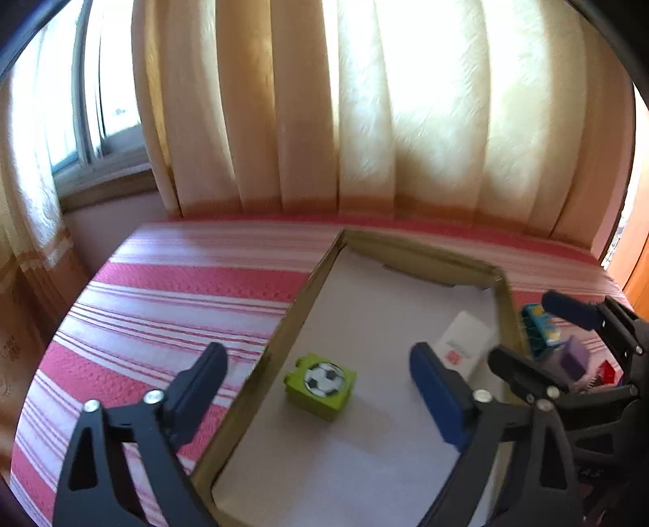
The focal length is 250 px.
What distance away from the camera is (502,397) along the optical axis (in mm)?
150

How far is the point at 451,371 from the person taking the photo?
7.9cm

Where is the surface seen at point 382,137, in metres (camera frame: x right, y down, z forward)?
(0.090, -0.195, 0.297)

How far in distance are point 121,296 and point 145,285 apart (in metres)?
0.041

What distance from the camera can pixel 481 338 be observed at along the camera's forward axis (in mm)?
177

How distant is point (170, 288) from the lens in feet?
0.877

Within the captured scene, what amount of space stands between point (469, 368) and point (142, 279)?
385 mm

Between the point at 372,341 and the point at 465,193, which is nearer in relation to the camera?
the point at 372,341

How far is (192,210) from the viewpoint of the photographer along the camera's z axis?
1.319 feet

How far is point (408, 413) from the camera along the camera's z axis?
15.8 cm

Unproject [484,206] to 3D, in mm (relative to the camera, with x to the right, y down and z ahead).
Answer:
(313, -132, 376)

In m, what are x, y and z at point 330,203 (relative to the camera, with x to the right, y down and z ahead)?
(0.021, -0.119, 0.389)

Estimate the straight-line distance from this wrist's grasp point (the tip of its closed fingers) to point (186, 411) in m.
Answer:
0.079

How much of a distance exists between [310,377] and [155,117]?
439 millimetres

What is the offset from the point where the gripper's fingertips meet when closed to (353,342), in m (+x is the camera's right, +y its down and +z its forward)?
(0.031, 0.022, 0.077)

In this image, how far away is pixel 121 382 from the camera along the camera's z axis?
0.545 ft

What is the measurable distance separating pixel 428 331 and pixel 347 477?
0.494 feet

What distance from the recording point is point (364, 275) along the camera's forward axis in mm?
268

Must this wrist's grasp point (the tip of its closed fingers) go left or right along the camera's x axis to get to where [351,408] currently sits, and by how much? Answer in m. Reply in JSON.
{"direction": "right", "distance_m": 0.025}

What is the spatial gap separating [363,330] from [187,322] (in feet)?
0.581

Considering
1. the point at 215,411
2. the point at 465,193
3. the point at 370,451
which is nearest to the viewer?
the point at 370,451

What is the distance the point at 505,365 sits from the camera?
0.317 ft

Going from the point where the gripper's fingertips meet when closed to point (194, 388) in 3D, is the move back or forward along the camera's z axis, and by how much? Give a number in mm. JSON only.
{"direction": "back", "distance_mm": 57}

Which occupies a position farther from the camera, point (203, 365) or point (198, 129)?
point (198, 129)

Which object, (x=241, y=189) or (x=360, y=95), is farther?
(x=241, y=189)

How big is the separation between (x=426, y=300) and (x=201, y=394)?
0.235 metres

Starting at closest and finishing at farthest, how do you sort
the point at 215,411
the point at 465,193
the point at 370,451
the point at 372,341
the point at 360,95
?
1. the point at 370,451
2. the point at 215,411
3. the point at 372,341
4. the point at 360,95
5. the point at 465,193
